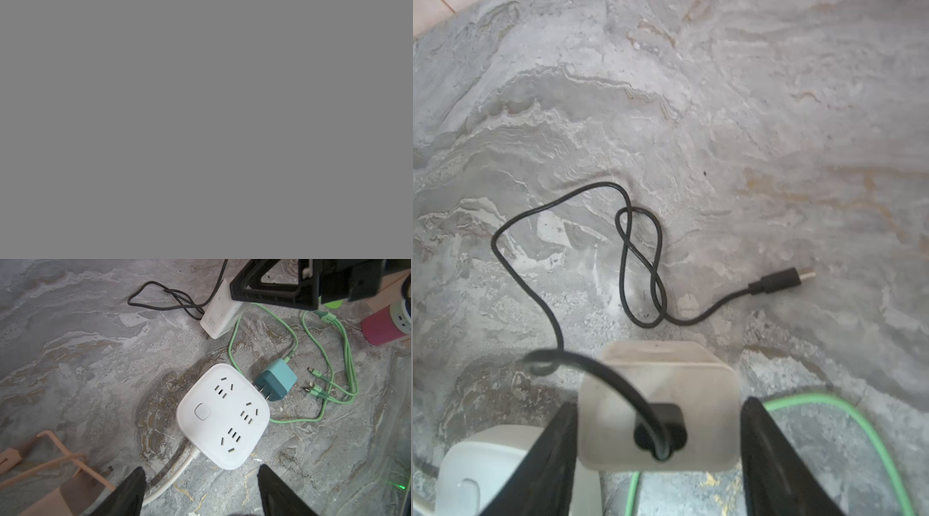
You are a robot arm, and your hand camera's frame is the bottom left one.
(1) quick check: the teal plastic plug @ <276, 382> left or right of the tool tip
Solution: right
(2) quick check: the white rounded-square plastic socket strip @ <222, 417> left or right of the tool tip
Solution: right
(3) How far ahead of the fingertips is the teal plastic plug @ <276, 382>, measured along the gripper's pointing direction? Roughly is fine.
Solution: 12cm
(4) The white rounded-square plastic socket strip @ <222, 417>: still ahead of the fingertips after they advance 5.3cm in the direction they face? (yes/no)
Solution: yes
